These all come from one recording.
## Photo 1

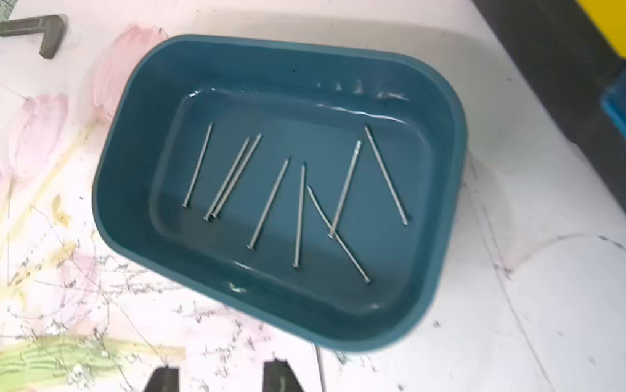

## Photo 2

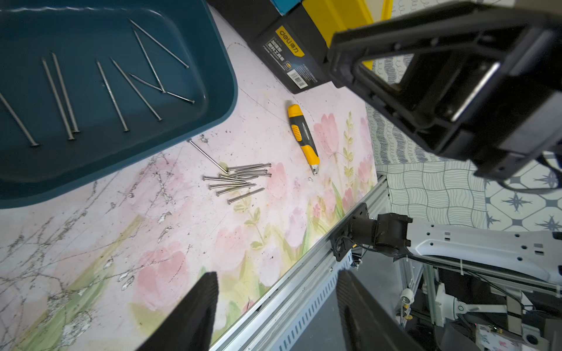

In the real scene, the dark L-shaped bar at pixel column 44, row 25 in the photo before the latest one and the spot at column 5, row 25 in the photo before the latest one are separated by 78 mm, point to point.
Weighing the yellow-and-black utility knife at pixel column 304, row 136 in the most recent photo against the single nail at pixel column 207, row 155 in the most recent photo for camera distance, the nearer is the single nail.
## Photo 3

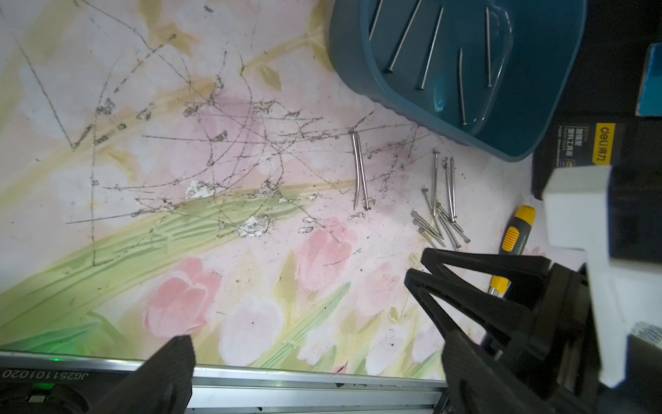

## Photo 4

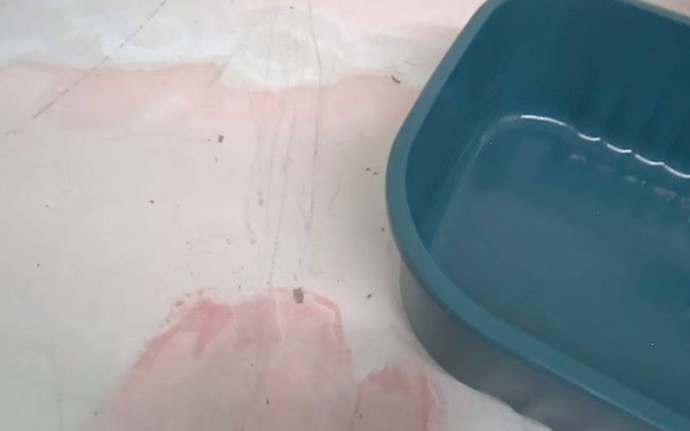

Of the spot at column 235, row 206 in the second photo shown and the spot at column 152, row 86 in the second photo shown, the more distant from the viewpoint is the spot at column 235, row 206 in the second photo shown.
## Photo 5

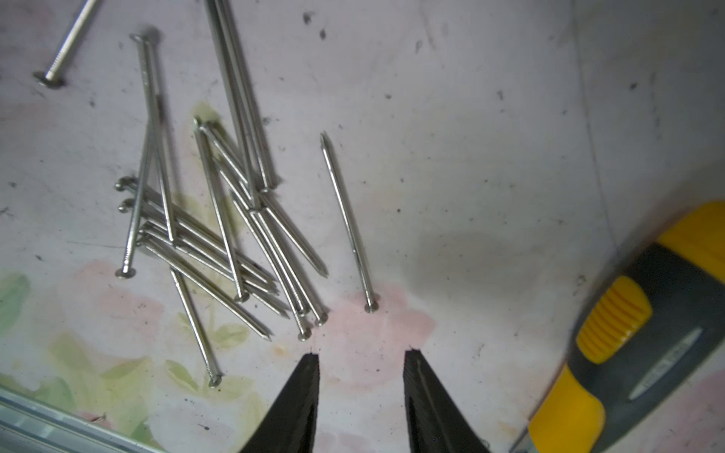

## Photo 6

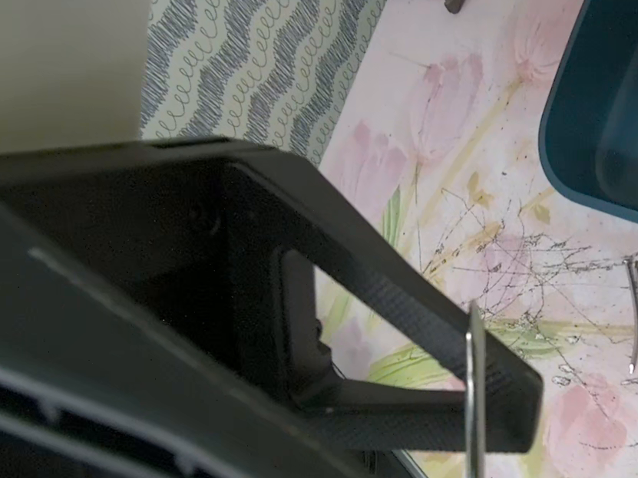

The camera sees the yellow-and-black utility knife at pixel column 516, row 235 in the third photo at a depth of 409 mm.
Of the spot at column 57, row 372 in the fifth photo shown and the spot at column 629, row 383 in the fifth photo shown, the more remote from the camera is the spot at column 57, row 372 in the fifth photo shown.
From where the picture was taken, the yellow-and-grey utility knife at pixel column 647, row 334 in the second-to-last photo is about 91 mm away.
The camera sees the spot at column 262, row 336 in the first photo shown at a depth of 315 mm.
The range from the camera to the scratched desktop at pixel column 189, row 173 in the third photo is 190 mm.
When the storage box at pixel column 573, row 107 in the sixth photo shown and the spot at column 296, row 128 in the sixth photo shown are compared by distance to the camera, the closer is the storage box at pixel column 573, row 107 in the sixth photo shown.
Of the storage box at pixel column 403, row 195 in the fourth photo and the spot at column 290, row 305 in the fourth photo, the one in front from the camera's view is the storage box at pixel column 403, row 195 in the fourth photo.
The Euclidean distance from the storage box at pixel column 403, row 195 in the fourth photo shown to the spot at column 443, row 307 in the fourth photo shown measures 31 mm.
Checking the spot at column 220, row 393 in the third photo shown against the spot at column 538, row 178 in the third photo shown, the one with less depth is the spot at column 220, row 393 in the third photo shown.
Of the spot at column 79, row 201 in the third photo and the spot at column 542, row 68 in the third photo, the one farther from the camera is the spot at column 542, row 68 in the third photo.
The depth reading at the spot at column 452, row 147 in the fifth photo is 93 mm.
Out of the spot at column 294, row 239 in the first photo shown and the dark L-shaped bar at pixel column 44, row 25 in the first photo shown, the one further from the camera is the dark L-shaped bar at pixel column 44, row 25 in the first photo shown.
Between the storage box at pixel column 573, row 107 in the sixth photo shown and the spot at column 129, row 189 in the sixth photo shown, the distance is 314 mm.
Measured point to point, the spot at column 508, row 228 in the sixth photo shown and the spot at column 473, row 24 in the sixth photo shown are 197 mm apart.
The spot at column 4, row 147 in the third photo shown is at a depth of 140 mm.
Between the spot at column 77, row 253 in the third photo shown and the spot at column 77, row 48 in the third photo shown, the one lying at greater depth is the spot at column 77, row 253 in the third photo shown.
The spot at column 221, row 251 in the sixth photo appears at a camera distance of 131 mm.
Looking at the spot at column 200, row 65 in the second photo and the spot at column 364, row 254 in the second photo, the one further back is the spot at column 364, row 254 in the second photo.
